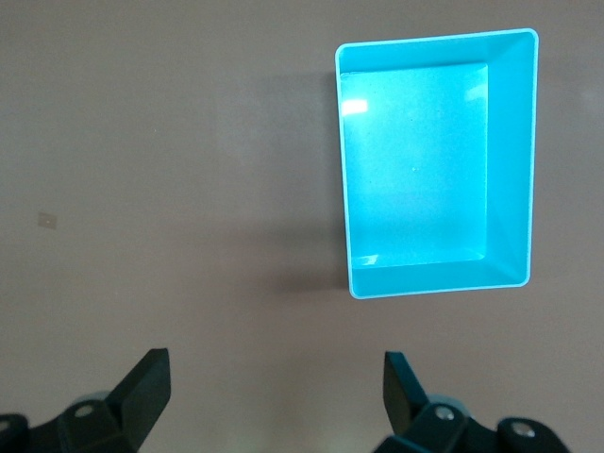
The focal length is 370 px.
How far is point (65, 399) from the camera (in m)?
0.624
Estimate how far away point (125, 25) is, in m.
0.517
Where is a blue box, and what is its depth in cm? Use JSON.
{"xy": [437, 110], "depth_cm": 53.5}
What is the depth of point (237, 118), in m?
0.539
